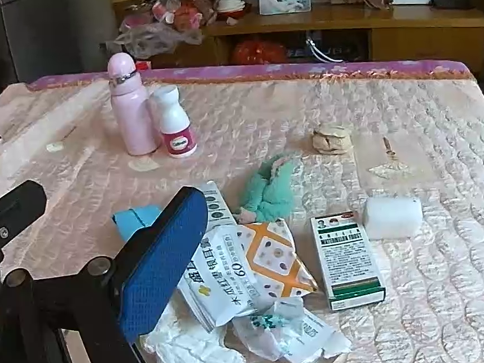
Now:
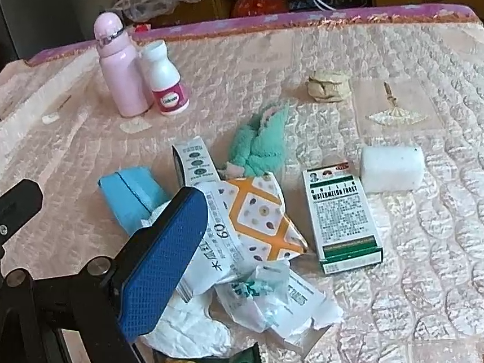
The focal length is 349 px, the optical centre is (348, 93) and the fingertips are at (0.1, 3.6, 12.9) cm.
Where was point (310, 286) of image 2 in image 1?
[320, 320]
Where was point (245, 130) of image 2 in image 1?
[256, 179]
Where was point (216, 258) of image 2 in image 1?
[235, 294]
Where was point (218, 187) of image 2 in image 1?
[236, 230]
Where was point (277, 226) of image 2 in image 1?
[289, 267]
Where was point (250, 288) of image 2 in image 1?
[268, 321]
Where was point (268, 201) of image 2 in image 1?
[282, 244]
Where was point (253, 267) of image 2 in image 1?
[270, 303]
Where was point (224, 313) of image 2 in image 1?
[240, 343]
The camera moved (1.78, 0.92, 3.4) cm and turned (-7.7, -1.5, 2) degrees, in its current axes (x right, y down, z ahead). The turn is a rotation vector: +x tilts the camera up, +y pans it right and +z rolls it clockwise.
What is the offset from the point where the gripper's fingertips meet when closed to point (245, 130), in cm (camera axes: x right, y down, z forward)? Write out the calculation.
Same point in image 1: (256, 179)
Lens distortion: small
Corrected for the turn = (256, 179) rotated by (7.7, 1.5, -2) degrees = (270, 133)
Parallax in x = 270 - 245 = 25 px
Pixels from centre = 270 - 348 = -78 px
Depth = (focal length * move right - pixels from centre * move ahead) / parallax = (349 * 1.78 - (-78) * 3.4) / 25 = (621.22 - (-265.2)) / 25 = 886.42 / 25 = 35.5 cm
Right of the camera ~ -10.8 cm
Down from the camera ~ 3.9 cm
From the fingertips = (right, down, depth) - fingertips = (-10.8, 3.9, 35.5) - (0.1, 3.6, 12.9) = (-10.9, 0.3, 22.6) cm
If I closed now, would that point be between the fingertips? no
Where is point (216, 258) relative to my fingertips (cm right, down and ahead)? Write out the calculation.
Same point in image 1: (235, 294)
Lens distortion: large, but it has little effect on this depth
Corrected for the turn = (235, 294) rotated by (7.7, 1.5, -2) degrees = (258, 238)
Parallax in x = 258 - 216 = 42 px
Pixels from centre = 258 - 348 = -90 px
Depth = (focal length * move right - pixels from centre * move ahead) / parallax = (349 * 1.78 - (-90) * 3.4) / 42 = (621.22 - (-306)) / 42 = 927.22 / 42 = 22.1 cm
Right of the camera ~ -9.6 cm
Down from the camera ~ 12.1 cm
From the fingertips = (right, down, depth) - fingertips = (-9.6, 12.1, 22.1) - (0.1, 3.6, 12.9) = (-9.7, 8.5, 9.2) cm
If I closed now, would that point be between the fingertips? no
